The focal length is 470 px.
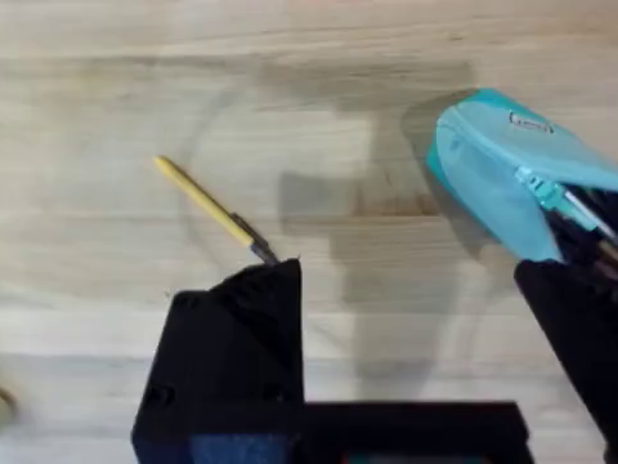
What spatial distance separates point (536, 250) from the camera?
0.337m

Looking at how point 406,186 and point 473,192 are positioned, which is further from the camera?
point 406,186

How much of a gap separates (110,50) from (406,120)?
0.858ft

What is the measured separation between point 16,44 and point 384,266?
1.243ft

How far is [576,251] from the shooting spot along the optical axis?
370 mm

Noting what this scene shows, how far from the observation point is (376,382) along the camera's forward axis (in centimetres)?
44.7

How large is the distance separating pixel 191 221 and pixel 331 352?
18.0 centimetres

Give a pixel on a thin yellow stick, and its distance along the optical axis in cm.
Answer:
(211, 205), 41.8 cm

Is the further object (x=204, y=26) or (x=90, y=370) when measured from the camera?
(x=90, y=370)

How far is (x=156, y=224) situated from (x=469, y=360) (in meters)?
0.316

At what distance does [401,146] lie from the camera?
1.324 feet

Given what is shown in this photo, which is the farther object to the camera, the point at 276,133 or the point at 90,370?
the point at 90,370

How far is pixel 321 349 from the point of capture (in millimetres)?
445

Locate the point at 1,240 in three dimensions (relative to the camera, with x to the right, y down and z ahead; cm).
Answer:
(-29.4, 0.8, 44.6)

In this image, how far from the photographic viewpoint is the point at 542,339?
42.8cm

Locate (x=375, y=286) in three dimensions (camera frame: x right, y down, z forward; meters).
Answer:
(0.061, 0.050, 0.429)

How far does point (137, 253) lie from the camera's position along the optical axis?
0.439 m

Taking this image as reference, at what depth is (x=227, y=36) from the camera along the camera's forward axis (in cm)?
39.6
